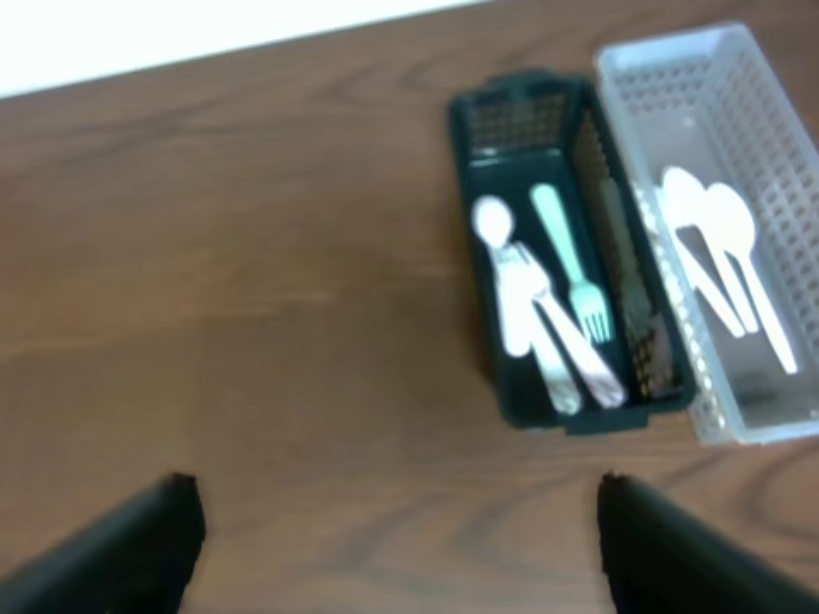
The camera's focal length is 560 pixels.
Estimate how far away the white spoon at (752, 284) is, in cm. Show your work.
Real size ≈ 14.2 cm
Edge pixels: (723, 185), (770, 343)
Size in pixels = √((770 − 723)² + (343 − 185)²) = 165 px
Distance from the camera = focal length × real size / size in pixels = 560 × 14.2 / 165 = 48.2 cm
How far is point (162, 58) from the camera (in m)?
0.66
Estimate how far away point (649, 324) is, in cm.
40.2
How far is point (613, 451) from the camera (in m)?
0.43
